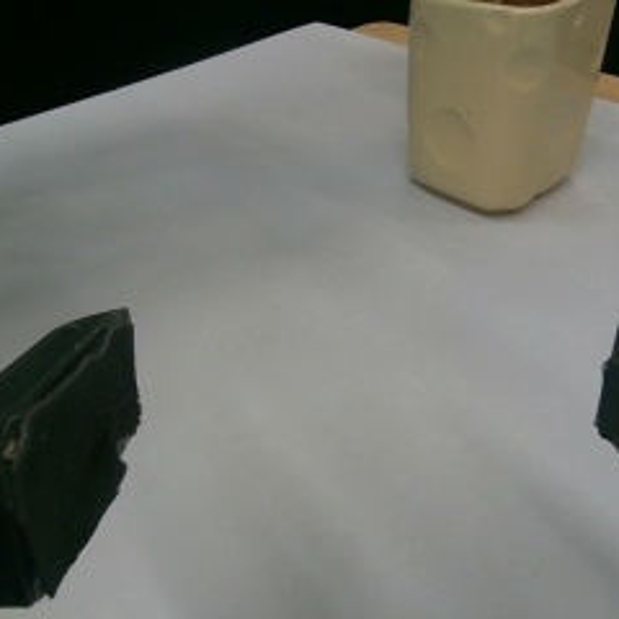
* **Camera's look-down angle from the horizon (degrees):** 42
